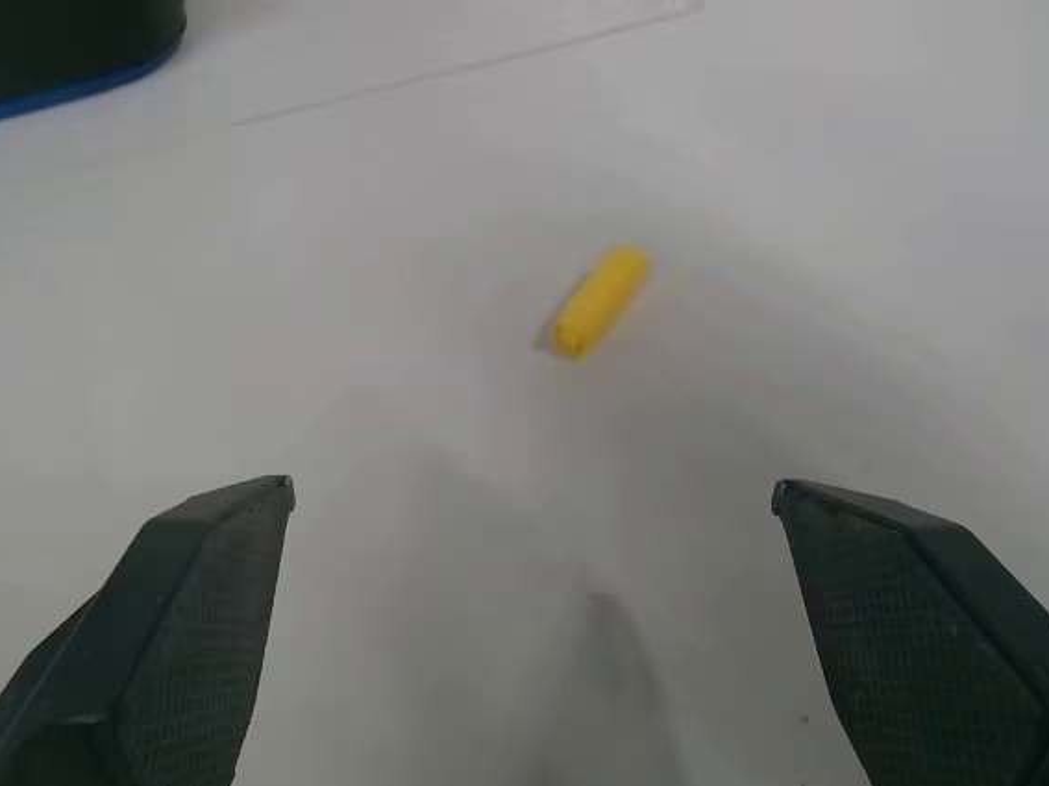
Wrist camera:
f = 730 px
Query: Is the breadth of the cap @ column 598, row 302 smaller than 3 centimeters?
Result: yes
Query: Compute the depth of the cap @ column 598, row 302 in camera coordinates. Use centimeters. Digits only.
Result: 17.4
